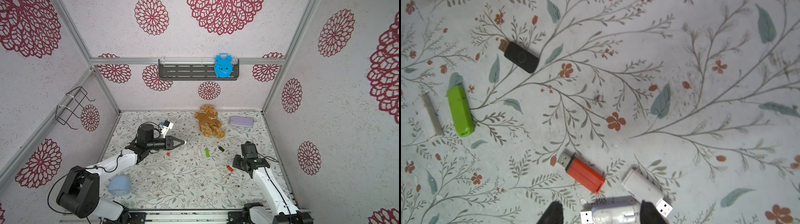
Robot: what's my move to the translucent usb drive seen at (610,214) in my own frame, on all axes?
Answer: 0.01 m right, 0.07 m down, 0.05 m forward
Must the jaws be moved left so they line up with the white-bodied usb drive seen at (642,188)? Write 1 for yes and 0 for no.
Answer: 0
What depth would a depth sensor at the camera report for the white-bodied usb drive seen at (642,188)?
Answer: 0.17 m
